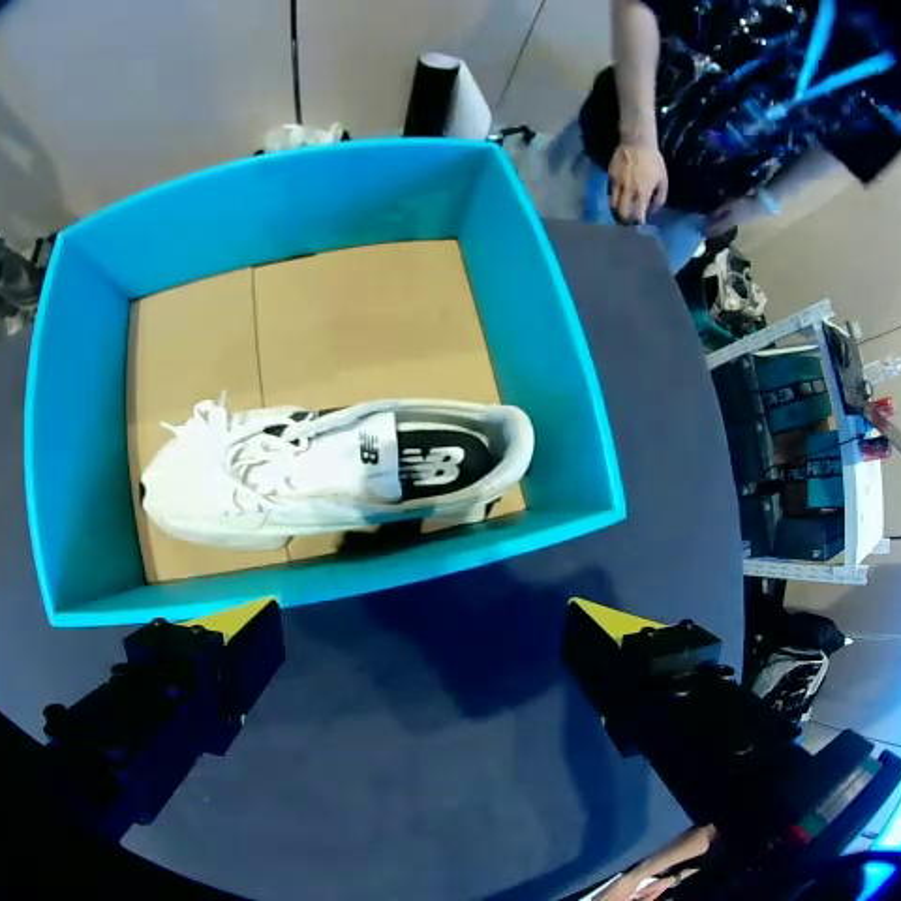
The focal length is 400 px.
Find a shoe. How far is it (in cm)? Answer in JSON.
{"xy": [254, 479], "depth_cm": 23.4}
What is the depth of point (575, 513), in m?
0.242
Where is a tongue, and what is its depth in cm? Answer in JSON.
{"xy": [353, 460], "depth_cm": 22.7}
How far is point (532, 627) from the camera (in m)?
0.338
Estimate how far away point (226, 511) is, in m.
0.232
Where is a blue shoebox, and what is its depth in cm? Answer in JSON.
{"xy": [258, 211], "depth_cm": 26.0}
